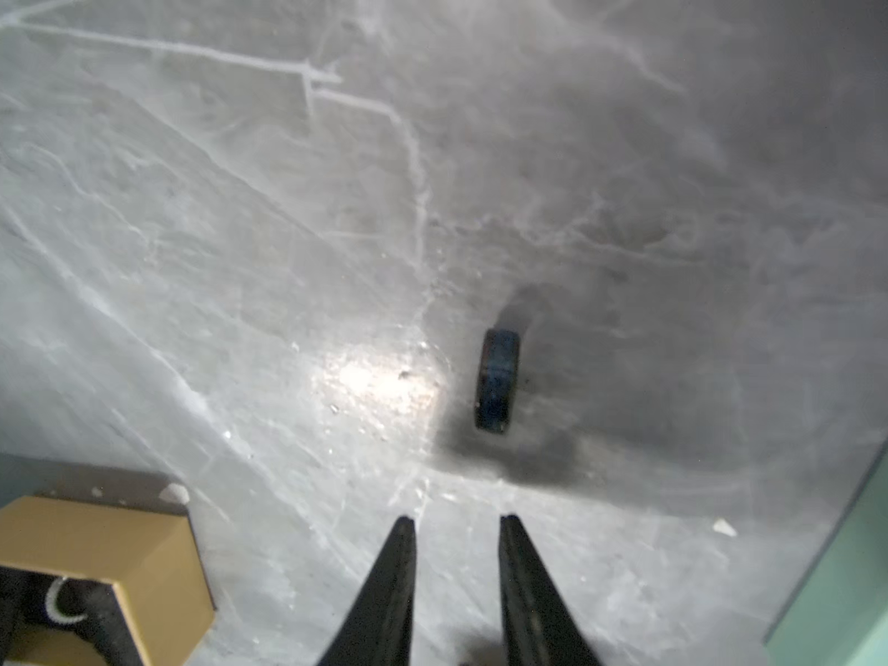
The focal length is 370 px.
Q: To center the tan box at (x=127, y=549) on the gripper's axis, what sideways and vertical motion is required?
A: Left by 10.6 cm, then down by 2.9 cm
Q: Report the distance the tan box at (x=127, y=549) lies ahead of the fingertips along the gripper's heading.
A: 1.6 cm
